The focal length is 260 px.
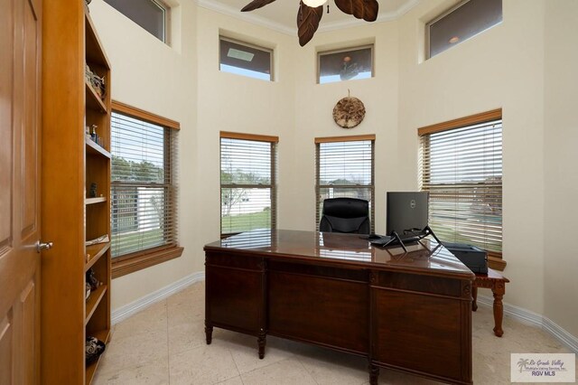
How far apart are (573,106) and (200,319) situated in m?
3.66

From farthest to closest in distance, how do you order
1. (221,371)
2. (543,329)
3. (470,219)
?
(470,219) → (543,329) → (221,371)

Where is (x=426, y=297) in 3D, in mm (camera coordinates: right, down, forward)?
(806, 616, 1519)

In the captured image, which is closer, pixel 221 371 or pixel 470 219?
pixel 221 371

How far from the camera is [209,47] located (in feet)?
11.5

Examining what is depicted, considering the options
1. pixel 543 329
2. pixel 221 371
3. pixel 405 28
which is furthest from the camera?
pixel 405 28

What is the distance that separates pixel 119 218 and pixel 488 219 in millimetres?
3877

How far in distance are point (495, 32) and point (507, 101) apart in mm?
748

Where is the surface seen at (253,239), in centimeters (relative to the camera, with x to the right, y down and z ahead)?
(-31, 42, 229)

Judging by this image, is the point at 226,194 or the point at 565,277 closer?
the point at 565,277

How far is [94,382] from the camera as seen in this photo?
1.72 m

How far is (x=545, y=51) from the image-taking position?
7.47 ft

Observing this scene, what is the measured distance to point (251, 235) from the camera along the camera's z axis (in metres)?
2.50

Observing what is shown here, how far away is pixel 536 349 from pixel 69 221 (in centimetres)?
338

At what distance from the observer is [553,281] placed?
87.6 inches

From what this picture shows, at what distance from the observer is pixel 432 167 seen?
3.35 metres

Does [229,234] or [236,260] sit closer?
[236,260]

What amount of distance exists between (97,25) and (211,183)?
194cm

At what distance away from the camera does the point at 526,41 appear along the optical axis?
7.91 ft

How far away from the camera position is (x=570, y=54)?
2.06m

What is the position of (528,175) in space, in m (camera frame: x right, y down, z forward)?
(2.22, -0.15, 2.40)

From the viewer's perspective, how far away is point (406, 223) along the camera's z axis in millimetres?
1974

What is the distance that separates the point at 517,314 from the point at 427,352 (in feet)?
5.63
